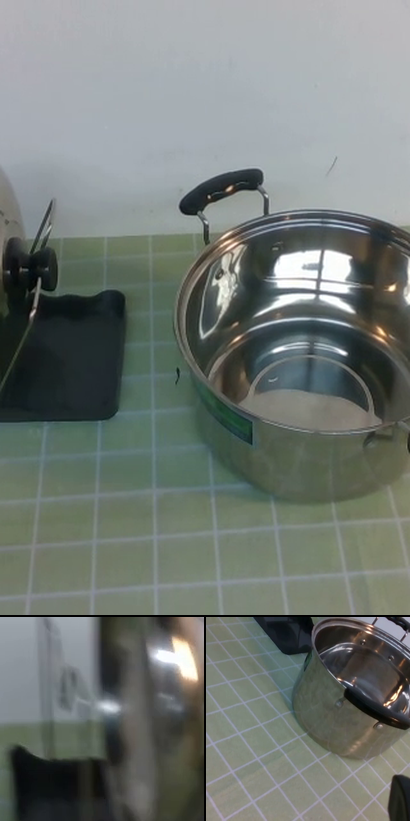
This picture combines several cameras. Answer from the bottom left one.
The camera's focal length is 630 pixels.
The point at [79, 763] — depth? Roughly 579 mm
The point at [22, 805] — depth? Roughly 545 mm
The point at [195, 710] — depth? Roughly 373 mm
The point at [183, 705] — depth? Roughly 371 mm
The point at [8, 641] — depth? Roughly 618 mm
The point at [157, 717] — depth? Roughly 374 mm
